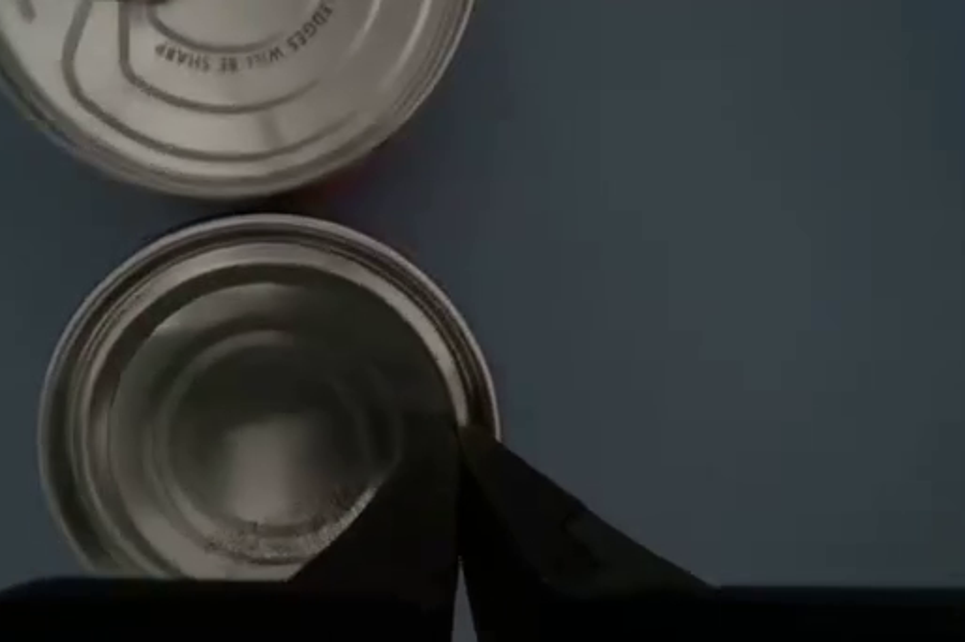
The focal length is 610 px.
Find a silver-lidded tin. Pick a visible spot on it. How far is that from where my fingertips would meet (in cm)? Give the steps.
Where the fingertips would meet: pixel (453, 446), depth: about 10.9 cm
Silver-lidded tin: pixel (263, 348), depth: about 11.5 cm
Ahead = object depth - fingertip depth = 11.5 - 10.9 = 0.6 cm
Right of the fingertips: about -3.5 cm
Down from the fingertips: about -1.7 cm
Distance = sqrt(ahead^2 + right^2 + down^2) = sqrt(0.6^2 + (-3.5)^2 + (-1.7)^2) = 3.9 cm
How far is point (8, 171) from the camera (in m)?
0.130
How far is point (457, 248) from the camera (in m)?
0.136
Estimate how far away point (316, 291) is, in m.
0.111
